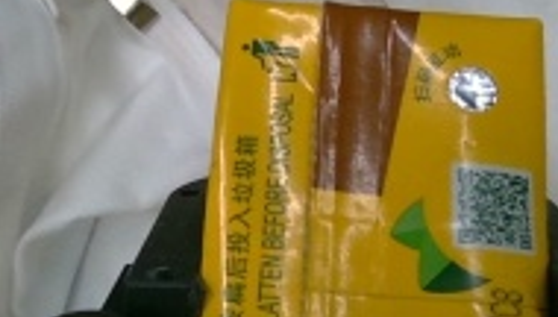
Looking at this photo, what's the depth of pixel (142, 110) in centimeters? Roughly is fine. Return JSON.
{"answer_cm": 20}
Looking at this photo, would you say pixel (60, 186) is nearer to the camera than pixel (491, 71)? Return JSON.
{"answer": false}
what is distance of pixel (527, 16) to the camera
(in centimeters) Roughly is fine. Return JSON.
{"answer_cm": 20}
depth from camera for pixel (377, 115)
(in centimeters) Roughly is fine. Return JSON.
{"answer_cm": 8}
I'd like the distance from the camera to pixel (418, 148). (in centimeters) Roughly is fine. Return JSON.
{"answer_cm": 8}
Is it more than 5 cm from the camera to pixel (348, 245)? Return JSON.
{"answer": true}
